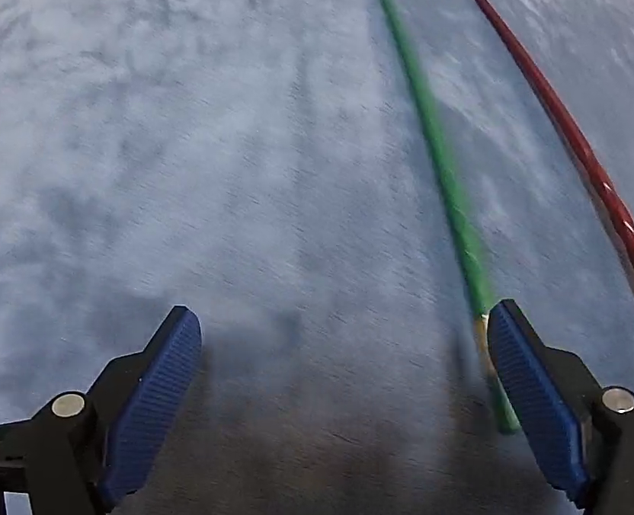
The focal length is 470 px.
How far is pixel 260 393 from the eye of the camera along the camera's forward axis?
0.475ft

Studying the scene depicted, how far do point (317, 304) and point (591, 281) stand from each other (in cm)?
10.2

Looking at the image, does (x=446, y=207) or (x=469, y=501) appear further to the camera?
(x=446, y=207)

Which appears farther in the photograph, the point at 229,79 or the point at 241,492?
the point at 229,79

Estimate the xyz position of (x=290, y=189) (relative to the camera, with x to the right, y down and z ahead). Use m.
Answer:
(-0.010, -0.025, 0.174)

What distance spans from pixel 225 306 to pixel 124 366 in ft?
0.21

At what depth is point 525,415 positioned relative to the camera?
0.10 m

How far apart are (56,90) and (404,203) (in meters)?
0.18

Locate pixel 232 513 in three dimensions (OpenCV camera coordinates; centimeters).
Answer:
(-2.6, 8.0, 12.9)

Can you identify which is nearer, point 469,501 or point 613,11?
point 469,501

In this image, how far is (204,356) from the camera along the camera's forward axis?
15.0cm

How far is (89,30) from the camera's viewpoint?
21.6 centimetres

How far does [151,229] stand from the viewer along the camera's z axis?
0.17m

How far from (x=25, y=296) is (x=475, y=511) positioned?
0.17m

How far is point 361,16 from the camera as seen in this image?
21.3 cm

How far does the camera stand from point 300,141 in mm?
182

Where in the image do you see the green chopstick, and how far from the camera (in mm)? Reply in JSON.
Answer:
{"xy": [433, 138], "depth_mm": 178}

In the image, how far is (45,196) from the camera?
173 mm
